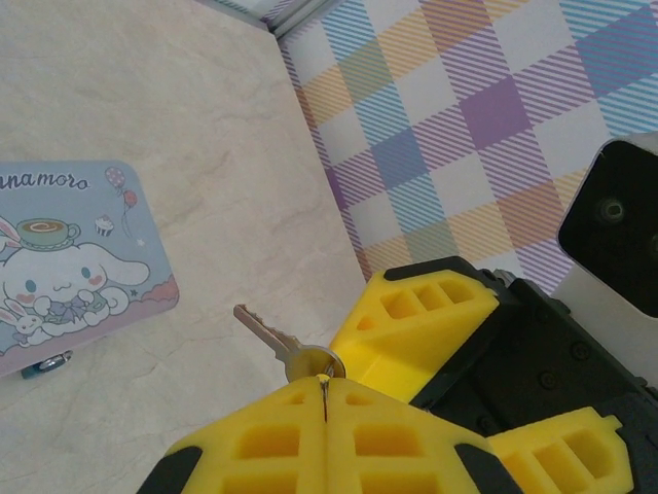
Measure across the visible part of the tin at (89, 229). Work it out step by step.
Physical span ≈ 13.4 cm
Opposite edges: (89, 161), (89, 340)
Apparent span = 340 − 161 = 179 px
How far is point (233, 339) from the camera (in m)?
0.463
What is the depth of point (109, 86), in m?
0.431
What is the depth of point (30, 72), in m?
0.367
